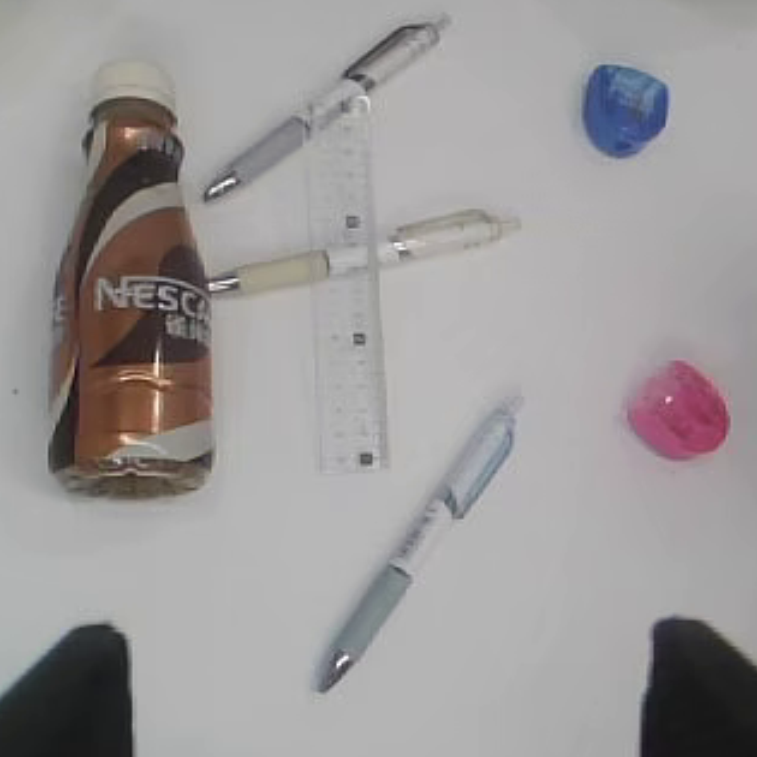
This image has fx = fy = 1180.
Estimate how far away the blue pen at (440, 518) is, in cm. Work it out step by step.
Real size ≈ 14.8 cm
Endpoints: (322, 690), (521, 401)
Apparent size = √((521 - 322)² + (690 - 401)²) = 351 px
Depth = focal length × real size / apparent size = 1180 × 14.8 / 351 = 49.8 cm
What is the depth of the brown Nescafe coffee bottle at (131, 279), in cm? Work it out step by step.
Real size ≈ 5.1 cm
Endpoints: (58, 279), (205, 279)
Apparent size = 205 - 58 = 147 px
Depth = focal length × real size / apparent size = 1180 × 5.1 / 147 = 40.9 cm
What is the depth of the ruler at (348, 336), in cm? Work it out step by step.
Real size ≈ 16.4 cm
Endpoints: (339, 92), (354, 472)
Apparent size = √((354 - 339)² + (472 - 92)²) = 380 px
Depth = focal length × real size / apparent size = 1180 × 16.4 / 380 = 50.9 cm
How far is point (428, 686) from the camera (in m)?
0.461
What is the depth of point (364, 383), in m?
0.483
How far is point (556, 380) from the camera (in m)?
0.512
